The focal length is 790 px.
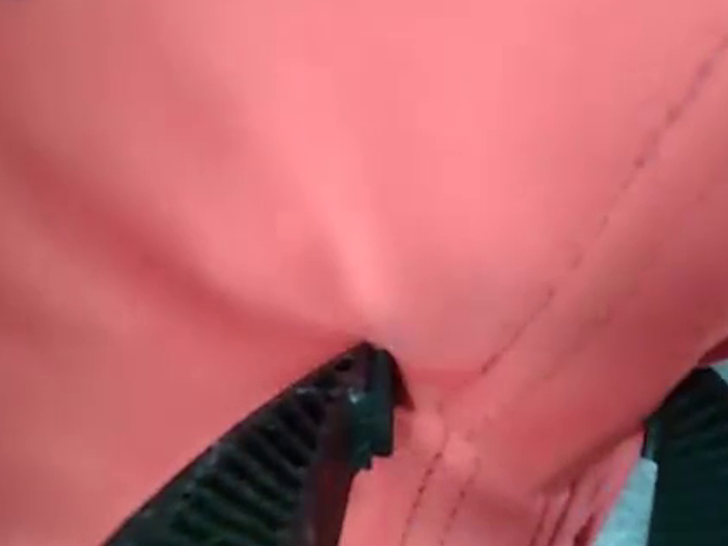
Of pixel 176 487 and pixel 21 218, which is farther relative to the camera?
pixel 21 218

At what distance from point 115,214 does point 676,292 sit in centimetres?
9.2

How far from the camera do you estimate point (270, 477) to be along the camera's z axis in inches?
3.96

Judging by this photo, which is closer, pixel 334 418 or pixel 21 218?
pixel 334 418

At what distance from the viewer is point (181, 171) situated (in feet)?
0.42

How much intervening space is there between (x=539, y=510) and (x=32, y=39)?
0.11 metres

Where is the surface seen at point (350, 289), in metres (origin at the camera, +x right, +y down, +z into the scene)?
(-0.002, 0.003, 0.128)

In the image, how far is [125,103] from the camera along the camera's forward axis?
127 millimetres

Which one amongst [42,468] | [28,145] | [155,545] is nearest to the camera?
[155,545]

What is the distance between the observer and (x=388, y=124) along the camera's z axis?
0.369ft

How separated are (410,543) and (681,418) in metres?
0.06

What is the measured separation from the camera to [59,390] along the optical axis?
0.509 ft

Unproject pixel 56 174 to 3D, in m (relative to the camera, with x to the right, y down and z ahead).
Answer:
(-0.052, -0.017, 0.138)

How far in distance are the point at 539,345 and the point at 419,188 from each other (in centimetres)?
2.9

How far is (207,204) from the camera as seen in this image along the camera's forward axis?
13.1 centimetres

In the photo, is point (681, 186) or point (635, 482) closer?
point (681, 186)

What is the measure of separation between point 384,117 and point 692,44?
4.1cm

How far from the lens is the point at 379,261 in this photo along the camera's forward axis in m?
0.12

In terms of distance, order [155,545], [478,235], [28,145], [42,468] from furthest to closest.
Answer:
1. [42,468]
2. [28,145]
3. [478,235]
4. [155,545]

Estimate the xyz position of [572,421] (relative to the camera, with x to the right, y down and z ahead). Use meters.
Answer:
(0.031, 0.022, 0.117)

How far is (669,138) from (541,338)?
0.03 meters

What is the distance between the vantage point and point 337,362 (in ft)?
0.41

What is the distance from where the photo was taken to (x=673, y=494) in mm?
90
